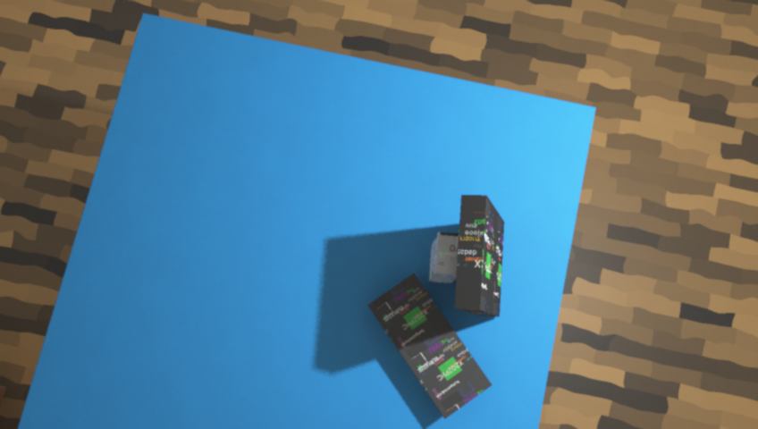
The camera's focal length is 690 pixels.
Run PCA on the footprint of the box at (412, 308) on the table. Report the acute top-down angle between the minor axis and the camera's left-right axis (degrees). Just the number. 30
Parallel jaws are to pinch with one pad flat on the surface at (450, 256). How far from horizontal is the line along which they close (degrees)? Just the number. 90
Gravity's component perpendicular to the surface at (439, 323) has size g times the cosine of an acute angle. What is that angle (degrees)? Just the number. 0
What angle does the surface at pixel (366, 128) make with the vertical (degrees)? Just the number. 90
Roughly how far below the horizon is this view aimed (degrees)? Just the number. 80
